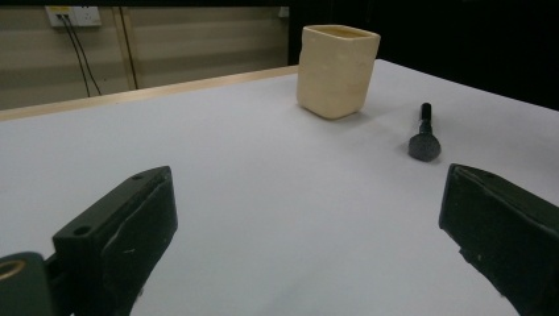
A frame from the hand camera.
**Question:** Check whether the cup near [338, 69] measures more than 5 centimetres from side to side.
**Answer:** yes

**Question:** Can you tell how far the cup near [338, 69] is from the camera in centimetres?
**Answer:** roughly 34.9 centimetres

